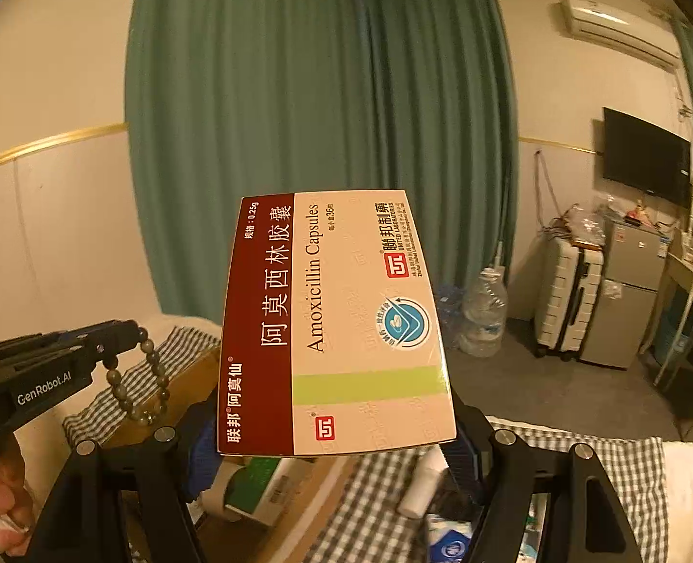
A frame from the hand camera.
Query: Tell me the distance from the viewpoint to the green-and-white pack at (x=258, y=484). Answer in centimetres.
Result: roughly 26 centimetres
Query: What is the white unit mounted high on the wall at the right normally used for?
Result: It is an air conditioner, used to cool the air in a room.
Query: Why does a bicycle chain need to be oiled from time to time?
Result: Oil reduces friction and helps prevent rust, so the chain runs smoothly and wears more slowly.
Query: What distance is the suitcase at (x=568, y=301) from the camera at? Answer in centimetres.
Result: roughly 119 centimetres
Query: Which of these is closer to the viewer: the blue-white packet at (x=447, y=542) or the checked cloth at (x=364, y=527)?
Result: the blue-white packet
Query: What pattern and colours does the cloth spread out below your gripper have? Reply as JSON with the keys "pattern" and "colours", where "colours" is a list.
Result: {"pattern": "checked", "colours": ["black", "white"]}
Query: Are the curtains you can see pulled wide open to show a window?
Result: No, they are closed.
